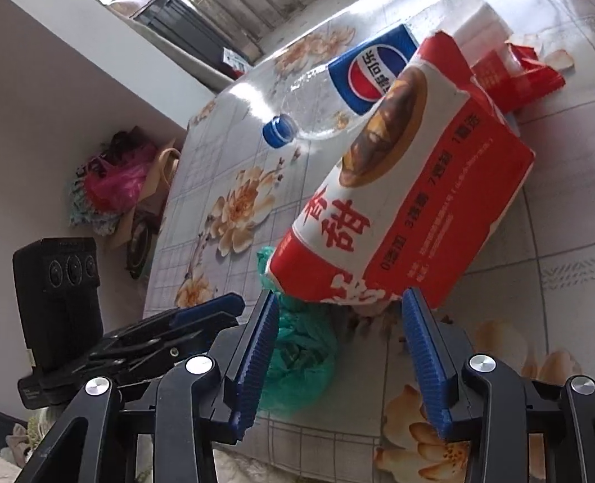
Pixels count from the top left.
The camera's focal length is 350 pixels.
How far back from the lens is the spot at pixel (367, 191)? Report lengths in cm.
15 cm

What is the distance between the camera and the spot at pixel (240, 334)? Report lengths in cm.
10 cm

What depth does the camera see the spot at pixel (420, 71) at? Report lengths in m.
0.13 m

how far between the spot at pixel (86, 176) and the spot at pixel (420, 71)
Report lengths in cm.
139 cm

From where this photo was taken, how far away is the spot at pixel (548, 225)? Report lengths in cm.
14 cm

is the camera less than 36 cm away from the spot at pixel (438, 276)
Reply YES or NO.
YES

